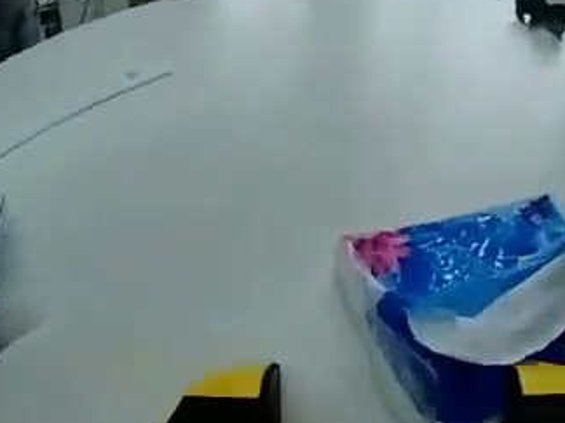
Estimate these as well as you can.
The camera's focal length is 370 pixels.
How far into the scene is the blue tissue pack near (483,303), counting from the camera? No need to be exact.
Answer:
0.10m
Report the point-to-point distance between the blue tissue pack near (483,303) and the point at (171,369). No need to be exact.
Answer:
0.12m
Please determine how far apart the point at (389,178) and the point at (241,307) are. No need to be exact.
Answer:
0.12m
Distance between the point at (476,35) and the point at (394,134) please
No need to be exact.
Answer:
0.40m
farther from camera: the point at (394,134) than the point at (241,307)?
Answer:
yes
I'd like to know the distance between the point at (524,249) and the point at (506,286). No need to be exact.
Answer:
0.03m
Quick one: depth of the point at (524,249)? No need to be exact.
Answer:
0.13m
